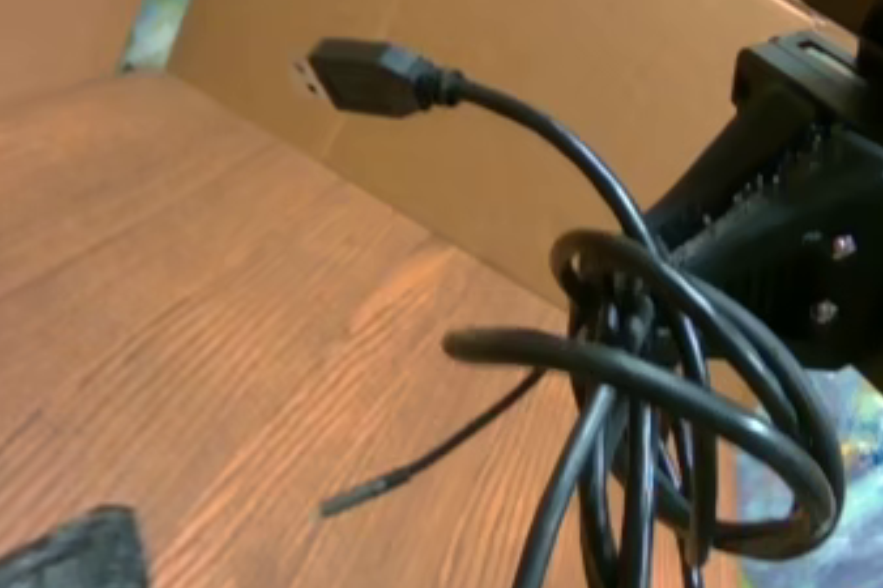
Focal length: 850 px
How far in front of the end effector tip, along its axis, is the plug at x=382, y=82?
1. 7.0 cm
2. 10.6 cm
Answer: 2.
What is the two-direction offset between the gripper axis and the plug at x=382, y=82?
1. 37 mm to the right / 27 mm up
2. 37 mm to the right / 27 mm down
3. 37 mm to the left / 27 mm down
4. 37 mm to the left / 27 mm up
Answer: 4.
